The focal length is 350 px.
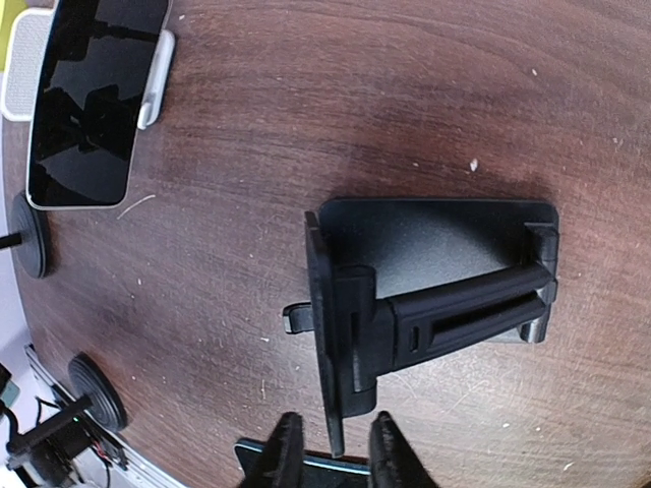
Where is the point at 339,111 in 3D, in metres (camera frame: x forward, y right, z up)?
(0.161, 0.004, 0.064)

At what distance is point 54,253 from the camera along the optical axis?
0.31 meters

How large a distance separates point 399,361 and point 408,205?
3.00 inches

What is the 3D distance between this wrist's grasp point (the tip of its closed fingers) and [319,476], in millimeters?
184

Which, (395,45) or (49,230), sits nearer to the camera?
(395,45)

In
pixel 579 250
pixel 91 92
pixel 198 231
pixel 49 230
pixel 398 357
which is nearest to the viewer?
pixel 398 357

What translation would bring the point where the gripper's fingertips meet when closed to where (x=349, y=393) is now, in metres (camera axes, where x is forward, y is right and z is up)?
(0.003, 0.004, 0.010)

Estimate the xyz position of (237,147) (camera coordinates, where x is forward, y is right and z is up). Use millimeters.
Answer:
(187, -53, 53)

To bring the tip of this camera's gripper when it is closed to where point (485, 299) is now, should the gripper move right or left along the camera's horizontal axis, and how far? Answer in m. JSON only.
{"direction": "right", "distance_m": 0.051}

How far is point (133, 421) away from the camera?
0.33 m

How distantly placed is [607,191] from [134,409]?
0.46 m

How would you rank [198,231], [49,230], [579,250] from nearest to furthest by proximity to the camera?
[579,250] < [198,231] < [49,230]

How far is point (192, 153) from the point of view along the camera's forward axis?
0.20 m

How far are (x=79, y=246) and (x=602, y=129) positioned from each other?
40.8cm

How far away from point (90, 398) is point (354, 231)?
1.332 feet

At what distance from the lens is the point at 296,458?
0.264 ft

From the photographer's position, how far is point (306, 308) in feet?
0.57

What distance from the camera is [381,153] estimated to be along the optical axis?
0.524 ft

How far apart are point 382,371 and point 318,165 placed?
0.360 ft

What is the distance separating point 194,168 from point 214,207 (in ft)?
0.09

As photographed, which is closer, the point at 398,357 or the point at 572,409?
the point at 398,357

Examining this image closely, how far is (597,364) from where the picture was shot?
14.1 centimetres

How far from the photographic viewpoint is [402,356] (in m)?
0.10

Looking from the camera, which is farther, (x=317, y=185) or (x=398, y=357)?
(x=317, y=185)

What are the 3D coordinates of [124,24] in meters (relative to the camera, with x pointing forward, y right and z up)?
(0.149, -0.120, 0.126)

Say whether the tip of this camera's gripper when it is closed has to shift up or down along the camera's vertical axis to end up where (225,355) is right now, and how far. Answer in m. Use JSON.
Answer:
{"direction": "down", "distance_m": 0.027}

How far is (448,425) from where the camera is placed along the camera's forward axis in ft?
0.60
